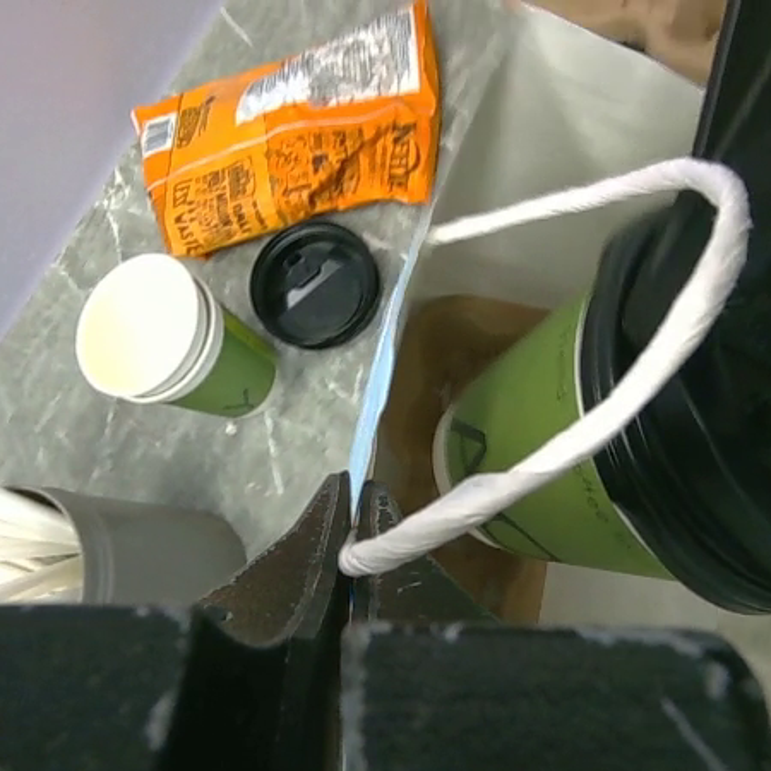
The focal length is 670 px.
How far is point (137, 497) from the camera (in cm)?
52.9
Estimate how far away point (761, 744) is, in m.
0.03
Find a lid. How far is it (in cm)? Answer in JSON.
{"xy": [316, 274], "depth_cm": 48.7}
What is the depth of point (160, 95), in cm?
62.6
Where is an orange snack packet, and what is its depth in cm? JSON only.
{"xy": [262, 149], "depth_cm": 50.5}
